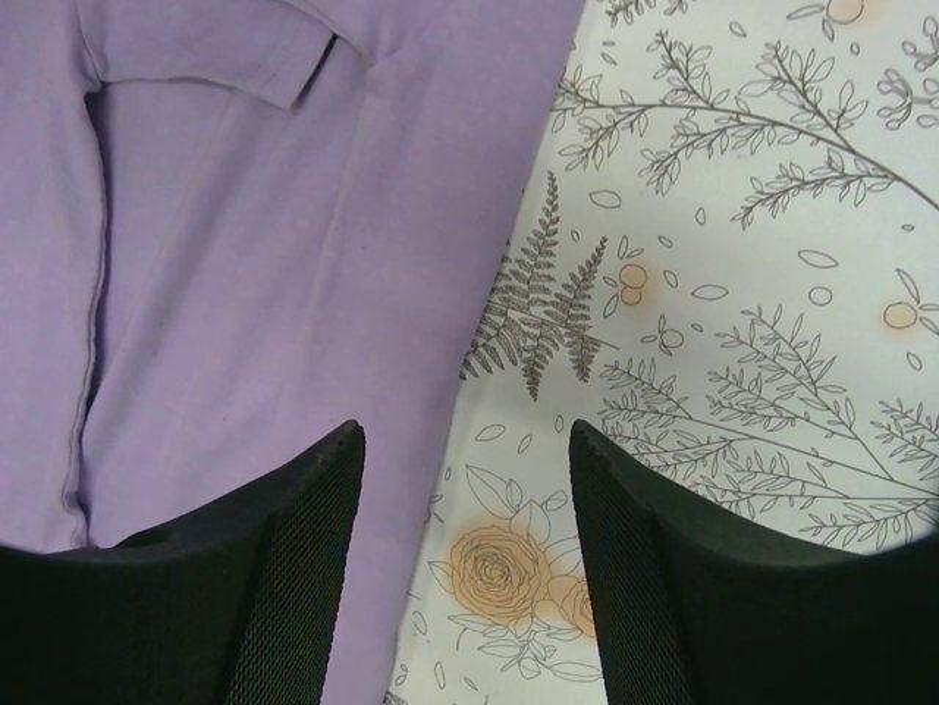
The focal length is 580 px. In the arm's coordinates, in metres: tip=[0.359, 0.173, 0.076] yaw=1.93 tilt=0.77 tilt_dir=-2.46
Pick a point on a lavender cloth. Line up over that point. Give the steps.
Lavender cloth: pixel (304, 248)
Going straight down, the gripper lands at: (518, 386)
Offset right in the picture ≈ -0.084 m
Offset up in the picture ≈ 0.050 m
Picture right, in the arm's axes = (cos(yaw), sin(yaw)) = (cos(1.93), sin(1.93)) = (-0.352, 0.936)
Picture up, in the arm's axes = (-sin(yaw), cos(yaw)) = (-0.936, -0.352)
Move = offset right * picture right + offset up * picture up = -0.084 * (-0.352, 0.936) + 0.050 * (-0.936, -0.352) = (-0.017, -0.096) m
New position = tip + move = (0.359, 0.173) + (-0.017, -0.096) = (0.342, 0.077) m
Distance to move = sqrt((-0.017)^2 + (-0.096)^2) = 0.097 m
Lined up before the move (within 0.02 m)? 0.097 >= 0.02, so no
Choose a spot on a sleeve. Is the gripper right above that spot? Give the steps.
Sleeve: pixel (258, 47)
Going straight down, the gripper lands at: (518, 386)
Offset right in the picture ≈ -0.098 m
Offset up in the picture ≈ 0.123 m
Picture right, in the arm's axes = (cos(yaw), sin(yaw)) = (cos(1.93), sin(1.93)) = (-0.352, 0.936)
Picture up, in the arm's axes = (-sin(yaw), cos(yaw)) = (-0.936, -0.352)
Move = offset right * picture right + offset up * picture up = -0.098 * (-0.352, 0.936) + 0.123 * (-0.936, -0.352) = (-0.081, -0.135) m
New position = tip + move = (0.359, 0.173) + (-0.081, -0.135) = (0.278, 0.038) m
Distance to move = sqrt((-0.081)^2 + (-0.135)^2) = 0.157 m
Lined up (within 0.02 m)? 0.157 >= 0.02, so no
